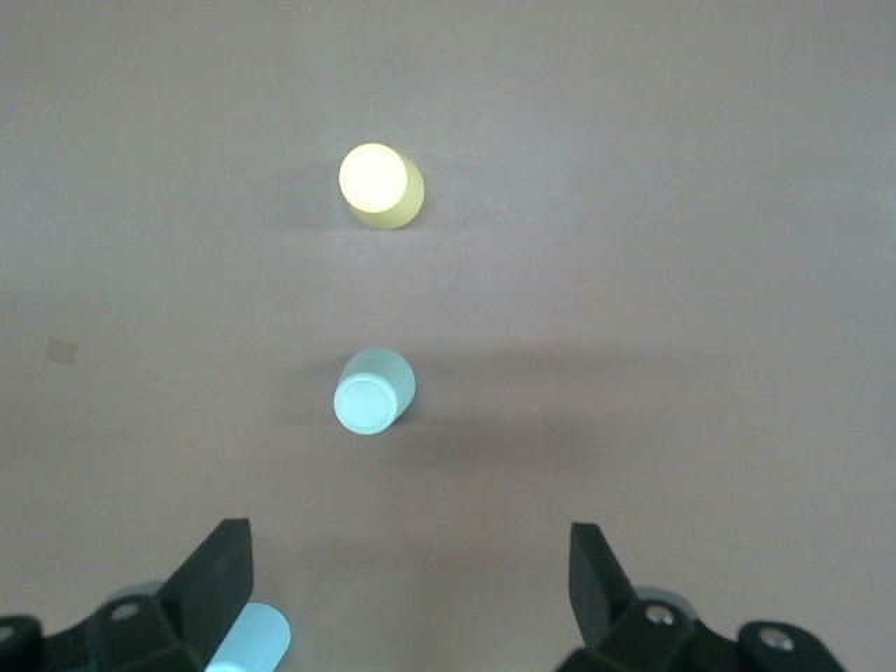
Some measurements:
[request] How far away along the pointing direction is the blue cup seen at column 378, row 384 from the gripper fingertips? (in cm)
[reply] Roughly 31.0 centimetres.
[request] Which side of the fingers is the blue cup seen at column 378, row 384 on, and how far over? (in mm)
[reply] My estimate is 50 millimetres left.
